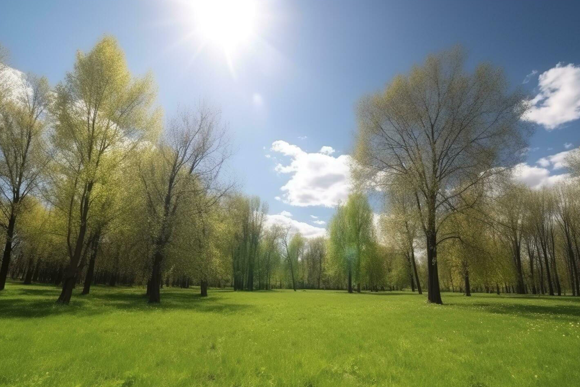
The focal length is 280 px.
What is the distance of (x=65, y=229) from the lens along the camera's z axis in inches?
922

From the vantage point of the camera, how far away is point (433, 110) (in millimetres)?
24237

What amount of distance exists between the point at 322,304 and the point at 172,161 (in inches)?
739

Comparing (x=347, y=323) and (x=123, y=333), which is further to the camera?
(x=347, y=323)

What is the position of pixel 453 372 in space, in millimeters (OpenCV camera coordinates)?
(3651, 3978, 6248)

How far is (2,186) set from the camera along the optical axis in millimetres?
26563

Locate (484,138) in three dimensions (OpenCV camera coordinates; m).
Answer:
(15.14, -4.24, 21.85)

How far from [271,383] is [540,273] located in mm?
71774

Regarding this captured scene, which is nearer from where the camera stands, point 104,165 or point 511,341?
point 511,341

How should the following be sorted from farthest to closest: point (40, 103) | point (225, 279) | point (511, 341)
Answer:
point (225, 279)
point (40, 103)
point (511, 341)

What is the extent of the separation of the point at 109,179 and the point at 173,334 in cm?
1387

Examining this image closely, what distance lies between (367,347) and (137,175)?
2329 centimetres

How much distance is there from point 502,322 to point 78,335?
1659cm

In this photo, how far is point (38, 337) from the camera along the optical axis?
8.78 meters

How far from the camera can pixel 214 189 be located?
2727 centimetres

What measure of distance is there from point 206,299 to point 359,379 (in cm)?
2605

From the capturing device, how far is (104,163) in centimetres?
1942

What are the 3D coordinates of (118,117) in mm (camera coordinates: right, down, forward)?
(-12457, -5529, 20754)

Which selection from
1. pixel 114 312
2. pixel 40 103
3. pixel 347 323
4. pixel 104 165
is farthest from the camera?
pixel 40 103

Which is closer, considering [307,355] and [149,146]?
[307,355]

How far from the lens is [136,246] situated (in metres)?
28.8

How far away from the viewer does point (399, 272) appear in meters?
72.9

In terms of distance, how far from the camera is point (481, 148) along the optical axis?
21696mm
